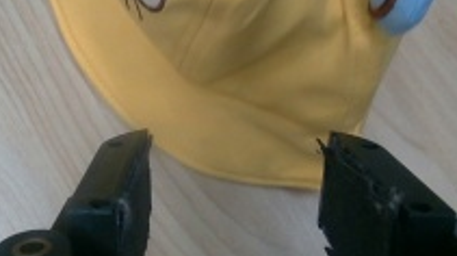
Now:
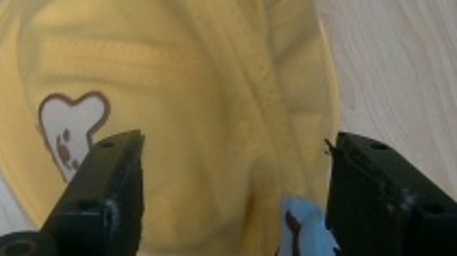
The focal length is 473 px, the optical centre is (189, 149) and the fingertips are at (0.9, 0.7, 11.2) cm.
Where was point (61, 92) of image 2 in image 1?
out of view
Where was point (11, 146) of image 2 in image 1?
[82, 25]
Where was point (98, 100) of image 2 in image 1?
out of view
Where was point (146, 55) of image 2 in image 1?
out of view
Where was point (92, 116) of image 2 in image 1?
out of view
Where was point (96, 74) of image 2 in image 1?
out of view
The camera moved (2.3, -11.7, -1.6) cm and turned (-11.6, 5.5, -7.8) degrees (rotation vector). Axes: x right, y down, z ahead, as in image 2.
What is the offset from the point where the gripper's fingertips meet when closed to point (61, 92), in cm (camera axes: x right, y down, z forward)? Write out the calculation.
In image 1: out of view, so can't triangulate
Depth by eye ≈ 18.2 cm
Right of the camera = (x - centre x) · depth / focal length = (61 - 189) · 18.2 / 473 = -4.9 cm
Down from the camera = (y - centre y) · depth / focal length = (92 - 149) · 18.2 / 473 = -2.2 cm
From the fingertips = (right, down, depth) - fingertips = (-4.9, -2.2, 18.2) - (0.9, 0.7, 11.2) = (-5.8, -2.9, 7.0) cm
Would the fingertips close on that exact spot? no
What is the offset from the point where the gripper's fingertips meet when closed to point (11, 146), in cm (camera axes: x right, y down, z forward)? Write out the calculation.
In image 1: (82, 25)
Lens distortion: small
Without the rotation = (82, 25) rotated by (11.6, -5.5, 7.8) degrees = (49, -108)
Disparity in y = -108 - 146 = -254 px
Pixels from centre = -108 - 149 = -257 px
Depth = (focal length · move down - pixels from centre · move ahead) / disparity = (473 · (-11.7) - (-257) · (-1.6)) / (-254) = (-5534.1 - 411.2) / (-254) = -5945.3 / (-254) = 23.4 cm
Right of the camera = (x - centre x) · depth / focal length = (11 - 189) · 23.4 / 473 = -8.8 cm
Down from the camera = (y - centre y) · depth / focal length = (146 - 149) · 23.4 / 473 = -0.1 cm
From the fingertips = (right, down, depth) - fingertips = (-8.8, -0.1, 23.4) - (0.9, 0.7, 11.2) = (-9.7, -0.8, 12.2) cm
Would the fingertips close on that exact spot? no
